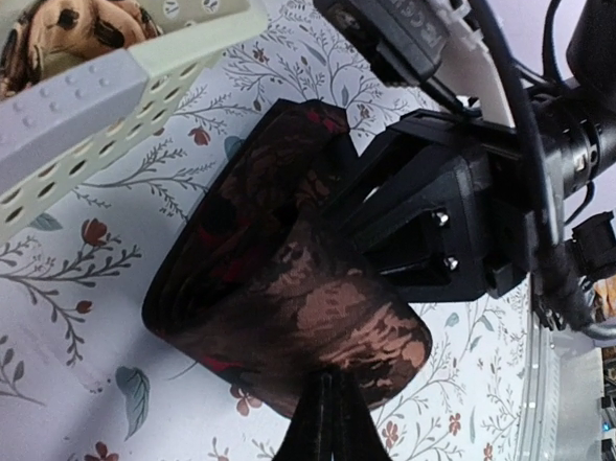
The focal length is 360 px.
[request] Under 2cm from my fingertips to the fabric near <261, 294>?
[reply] no
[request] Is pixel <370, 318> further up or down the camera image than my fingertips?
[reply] In the camera image, pixel <370, 318> appears further up.
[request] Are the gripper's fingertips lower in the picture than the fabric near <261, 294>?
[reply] Yes.
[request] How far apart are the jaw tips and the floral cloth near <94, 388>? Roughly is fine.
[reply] The gap between the jaw tips and the floral cloth near <94, 388> is about 9cm.
